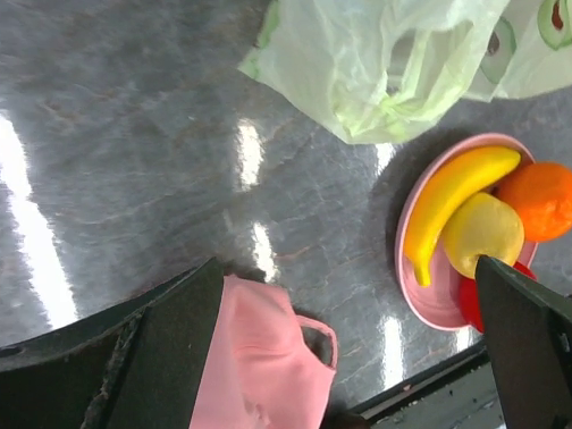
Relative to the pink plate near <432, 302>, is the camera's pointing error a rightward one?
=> no
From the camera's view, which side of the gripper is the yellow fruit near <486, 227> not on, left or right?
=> left
